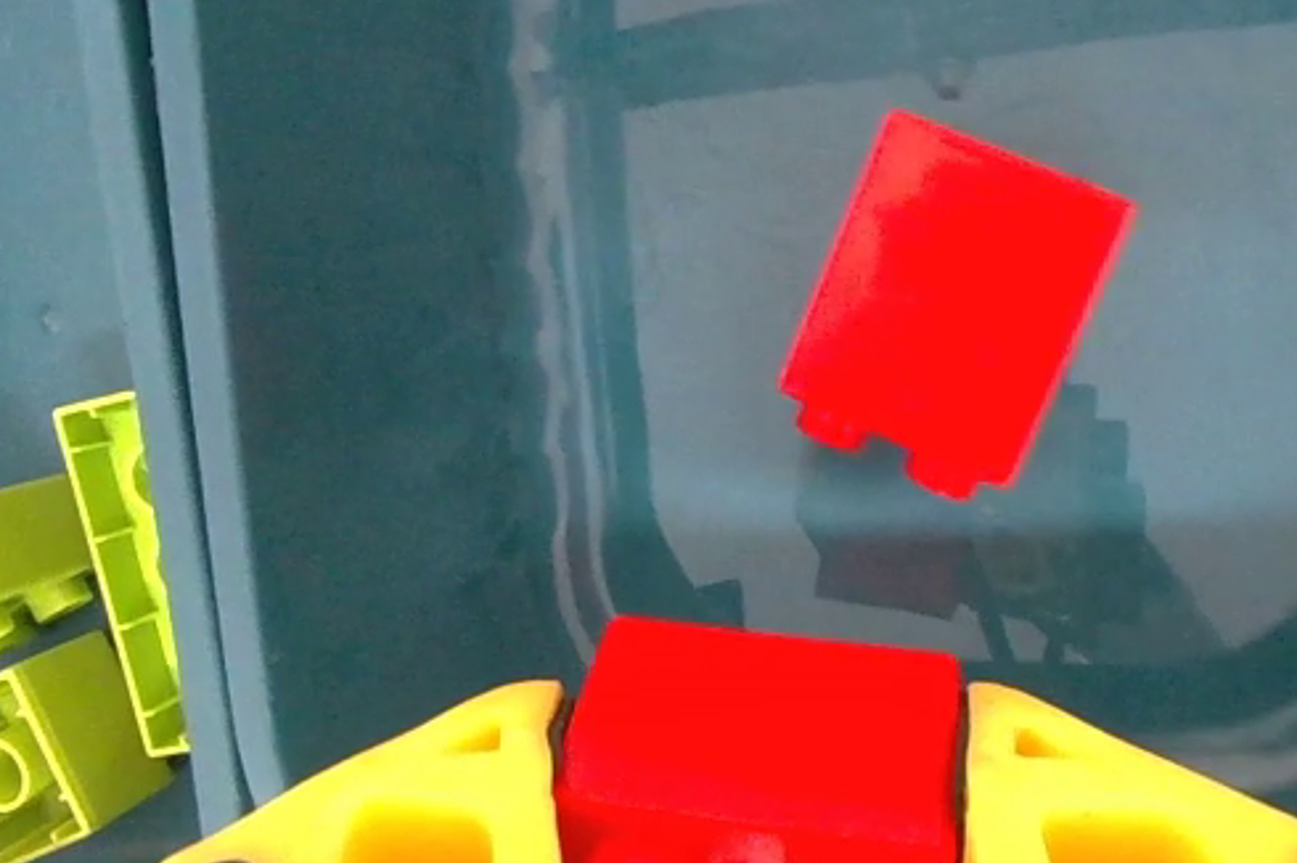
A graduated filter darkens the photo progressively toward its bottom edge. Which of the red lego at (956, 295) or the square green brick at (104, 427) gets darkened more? The square green brick
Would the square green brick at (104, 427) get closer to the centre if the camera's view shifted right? No
